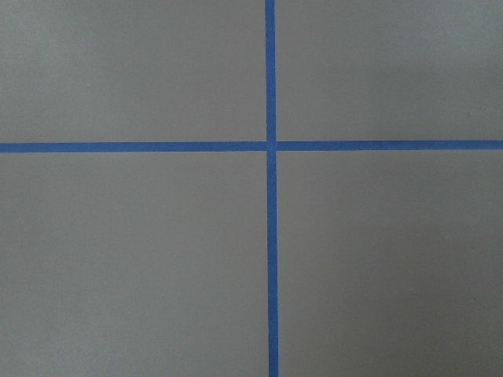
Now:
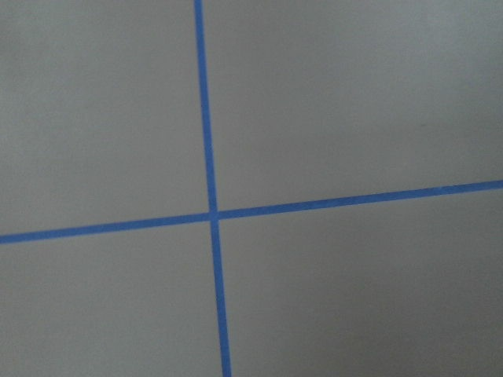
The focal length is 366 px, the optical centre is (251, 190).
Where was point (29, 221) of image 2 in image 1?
[65, 131]
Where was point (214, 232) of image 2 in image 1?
[271, 165]
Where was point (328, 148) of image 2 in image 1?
[409, 83]
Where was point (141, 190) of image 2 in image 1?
[192, 109]
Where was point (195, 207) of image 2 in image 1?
[251, 134]
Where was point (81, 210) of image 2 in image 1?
[124, 124]
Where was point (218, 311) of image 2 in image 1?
[267, 250]
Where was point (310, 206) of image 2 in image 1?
[381, 146]
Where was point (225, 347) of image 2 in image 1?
[271, 289]
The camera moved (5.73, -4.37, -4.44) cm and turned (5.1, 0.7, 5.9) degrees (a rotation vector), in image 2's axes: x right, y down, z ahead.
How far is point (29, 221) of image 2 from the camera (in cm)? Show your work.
Match in image 1: (65, 131)
Lens distortion: small
With the camera's turn undone = (65, 131) rotated by (-5.1, -0.7, -5.9) degrees = (57, 183)
Disparity in y = 183 - 221 = -38 px
Pixels from centre = 183 - 190 = -7 px
Depth = (focal length * move down - pixels from centre * move ahead) / disparity = (366 * (-4.37) - (-7) * (-4.44)) / (-38) = (-1599.42 - 31.08) / (-38) = -1630.5 / (-38) = 42.9 cm
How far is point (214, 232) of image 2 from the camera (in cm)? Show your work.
Match in image 1: (271, 165)
Lens distortion: small
With the camera's turn undone = (271, 165) rotated by (-5.1, -0.7, -5.9) degrees = (265, 196)
Disparity in x = 265 - 214 = 51 px
Pixels from centre = 265 - 251 = 14 px
Depth = (focal length * move right - pixels from centre * move ahead) / disparity = (366 * 5.73 - 14 * (-4.44)) / 51 = (2097.18 - (-62.16)) / 51 = 2159.34 / 51 = 42.3 cm
